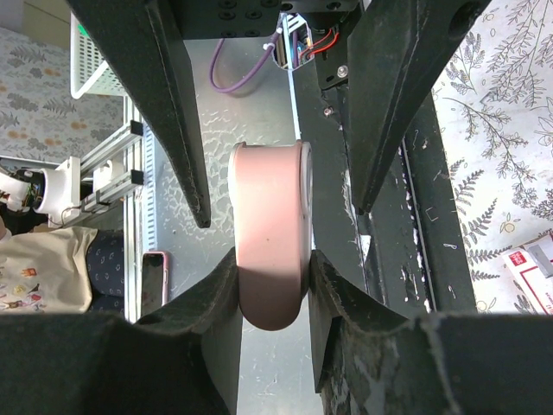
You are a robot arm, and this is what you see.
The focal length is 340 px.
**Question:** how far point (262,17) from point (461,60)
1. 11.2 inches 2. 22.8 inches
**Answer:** 1

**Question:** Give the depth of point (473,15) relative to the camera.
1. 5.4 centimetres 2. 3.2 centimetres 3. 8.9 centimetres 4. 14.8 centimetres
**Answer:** 3

